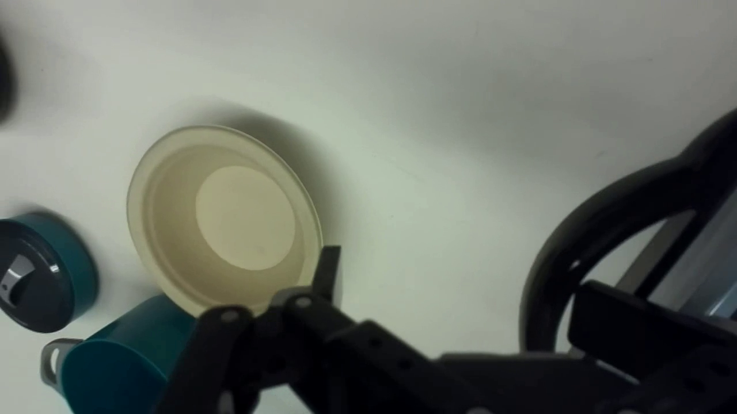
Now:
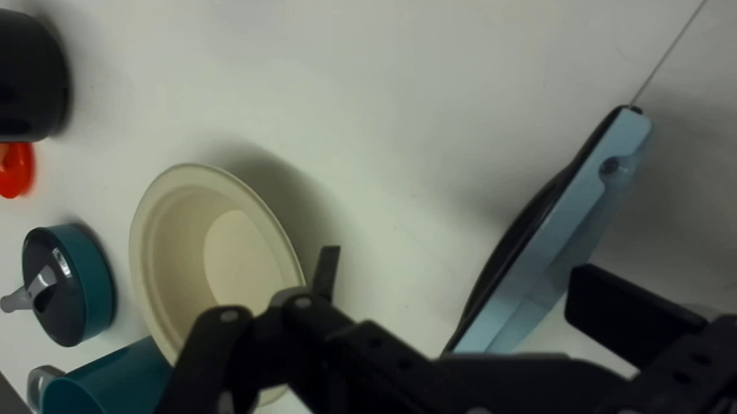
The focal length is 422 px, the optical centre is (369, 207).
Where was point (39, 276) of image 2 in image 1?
[10, 269]
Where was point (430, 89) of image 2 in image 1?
[396, 42]
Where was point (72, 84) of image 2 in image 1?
[15, 69]
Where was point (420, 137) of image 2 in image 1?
[391, 80]
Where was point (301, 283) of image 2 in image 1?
[311, 210]
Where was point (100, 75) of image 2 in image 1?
[52, 57]
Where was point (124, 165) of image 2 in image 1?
[93, 144]
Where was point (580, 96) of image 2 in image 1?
[506, 38]
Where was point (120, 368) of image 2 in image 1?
[139, 325]
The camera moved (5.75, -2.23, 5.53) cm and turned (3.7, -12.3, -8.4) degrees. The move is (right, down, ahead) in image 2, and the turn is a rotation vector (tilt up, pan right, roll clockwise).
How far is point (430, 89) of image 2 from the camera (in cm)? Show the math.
Match in image 1: (396, 42)
Lens distortion: small
Without the rotation = (396, 42) rotated by (-3.7, 12.3, 8.4) degrees = (510, 79)
Parallax in x = 510 - 430 = 80 px
Pixels from centre = 510 - 369 = 141 px
Depth = (focal length * move right - pixels from centre * move ahead) / parallax = (422 * 5.75 - 141 * 5.53) / 80 = (2426.5 - 779.73) / 80 = 1646.77 / 80 = 20.6 cm
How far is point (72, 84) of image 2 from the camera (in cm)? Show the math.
Match in image 1: (15, 69)
Lens distortion: small
Without the rotation = (15, 69) rotated by (-3.7, 12.3, 8.4) degrees = (170, 78)
Parallax in x = 170 - 72 = 98 px
Pixels from centre = 170 - 369 = -199 px
Depth = (focal length * move right - pixels from centre * move ahead) / parallax = (422 * 5.75 - (-199) * 5.53) / 98 = (2426.5 - (-1100.47)) / 98 = 3526.97 / 98 = 36.0 cm
